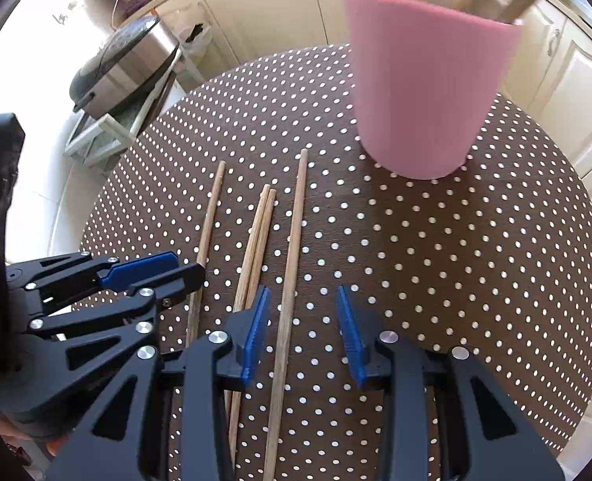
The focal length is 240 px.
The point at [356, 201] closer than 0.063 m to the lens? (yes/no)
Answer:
No
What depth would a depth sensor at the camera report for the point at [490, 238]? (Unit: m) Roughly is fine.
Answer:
0.12
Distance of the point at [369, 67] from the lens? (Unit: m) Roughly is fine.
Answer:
0.09
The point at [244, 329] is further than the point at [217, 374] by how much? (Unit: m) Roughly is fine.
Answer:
0.02
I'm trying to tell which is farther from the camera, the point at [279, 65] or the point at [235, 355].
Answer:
point at [279, 65]
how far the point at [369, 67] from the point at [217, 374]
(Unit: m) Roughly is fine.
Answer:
0.13
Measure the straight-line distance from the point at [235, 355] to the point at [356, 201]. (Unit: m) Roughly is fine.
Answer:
0.11
